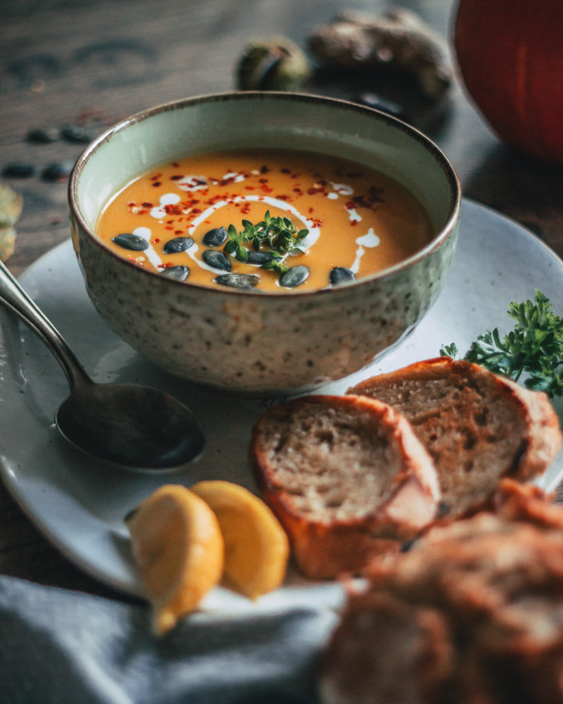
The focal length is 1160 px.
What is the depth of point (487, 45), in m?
0.57
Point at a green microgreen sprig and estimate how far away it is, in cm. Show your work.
Location: (266, 240)
Edges: (227, 240), (301, 240)
Apparent span = 301 − 227 = 74 px
Physical span ≈ 2.9 cm
Depth = focal length × physical span / apparent span = 1160 × 2.9 / 74 = 45.5 cm
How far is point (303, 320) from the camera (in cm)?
39.0
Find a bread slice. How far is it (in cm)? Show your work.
Location: (470, 427)
Edges: (377, 376), (544, 469)
Apparent span = √((544 − 377)² + (469 − 376)²) = 191 px
Physical span ≈ 6.7 cm
Depth = focal length × physical span / apparent span = 1160 × 6.7 / 191 = 40.7 cm
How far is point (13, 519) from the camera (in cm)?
40.3
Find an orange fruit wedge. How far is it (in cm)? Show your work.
Location: (176, 552)
Edges: (173, 485), (176, 622)
Apparent span = √((176 − 173)² + (622 − 485)²) = 137 px
Physical span ≈ 4.3 cm
Depth = focal length × physical span / apparent span = 1160 × 4.3 / 137 = 36.4 cm
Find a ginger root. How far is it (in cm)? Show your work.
Location: (385, 48)
Edges: (313, 31), (450, 64)
Apparent span = √((450 − 313)² + (64 − 31)²) = 141 px
Physical span ≈ 8.2 cm
Depth = focal length × physical span / apparent span = 1160 × 8.2 / 141 = 67.5 cm
